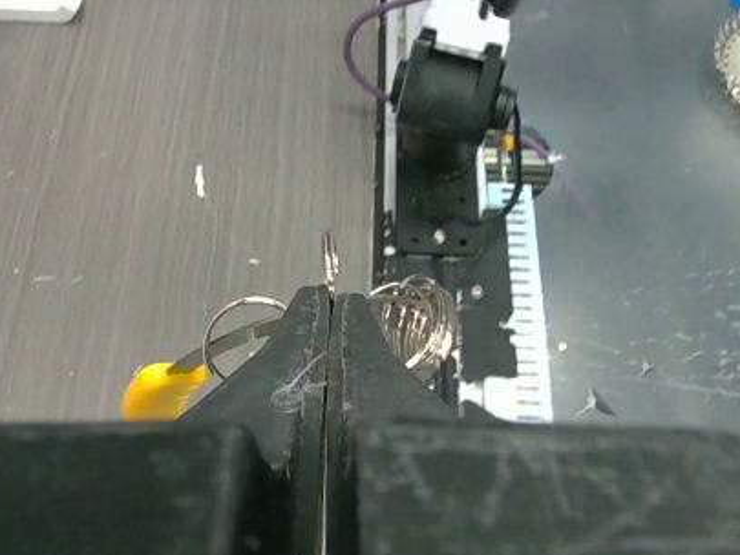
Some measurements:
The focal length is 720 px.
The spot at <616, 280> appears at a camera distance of 593 mm.
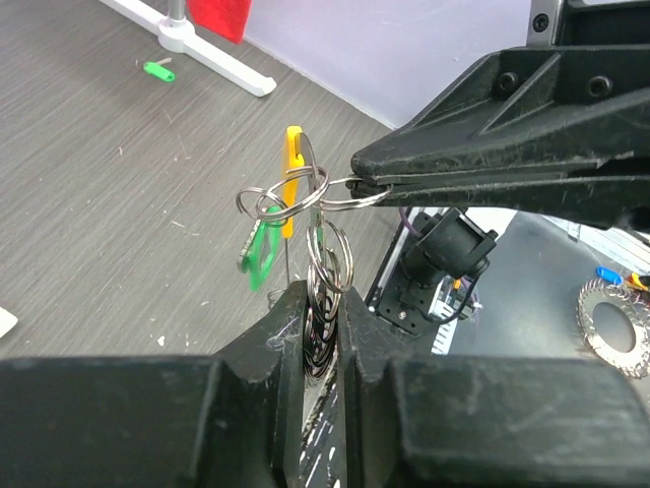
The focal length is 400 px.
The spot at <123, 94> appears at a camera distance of 584 mm.
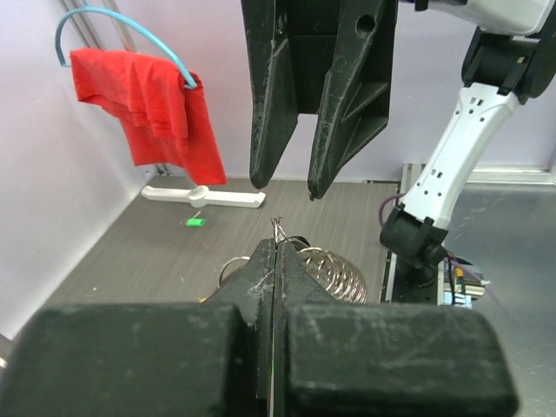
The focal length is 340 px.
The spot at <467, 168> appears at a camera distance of 446 mm.
